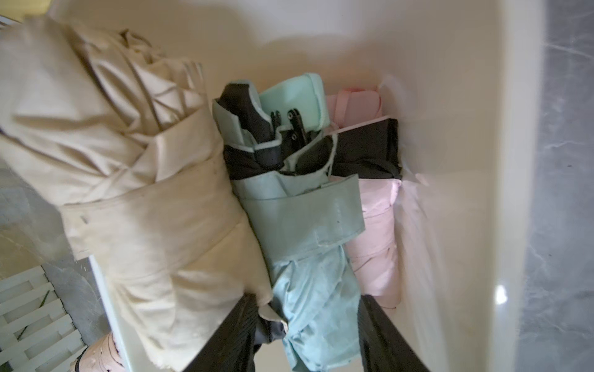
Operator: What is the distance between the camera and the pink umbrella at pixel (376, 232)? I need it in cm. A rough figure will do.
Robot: The depth is 15 centimetres.
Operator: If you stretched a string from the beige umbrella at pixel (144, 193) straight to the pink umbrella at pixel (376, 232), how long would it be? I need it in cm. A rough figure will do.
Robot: The distance is about 14 centimetres.
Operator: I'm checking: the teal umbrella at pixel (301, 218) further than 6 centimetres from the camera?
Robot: yep
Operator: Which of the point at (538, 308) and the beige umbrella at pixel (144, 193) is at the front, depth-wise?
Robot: The nearer one is the beige umbrella at pixel (144, 193).
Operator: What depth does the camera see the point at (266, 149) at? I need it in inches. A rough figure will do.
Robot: 4 inches, roughly.
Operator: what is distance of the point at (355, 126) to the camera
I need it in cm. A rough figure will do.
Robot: Roughly 13 centimetres from the viewpoint.
